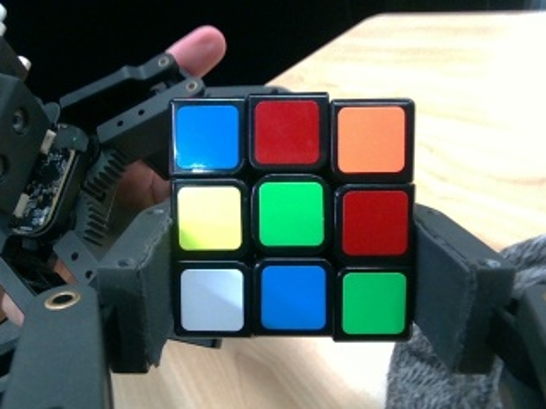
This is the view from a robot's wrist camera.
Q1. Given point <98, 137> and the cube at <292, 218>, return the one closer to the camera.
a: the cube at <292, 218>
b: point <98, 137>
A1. a: the cube at <292, 218>

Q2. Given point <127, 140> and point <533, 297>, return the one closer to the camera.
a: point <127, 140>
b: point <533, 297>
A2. b: point <533, 297>

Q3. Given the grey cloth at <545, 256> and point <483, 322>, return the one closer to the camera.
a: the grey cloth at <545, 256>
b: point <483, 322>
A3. b: point <483, 322>

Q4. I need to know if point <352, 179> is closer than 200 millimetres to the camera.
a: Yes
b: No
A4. a: Yes

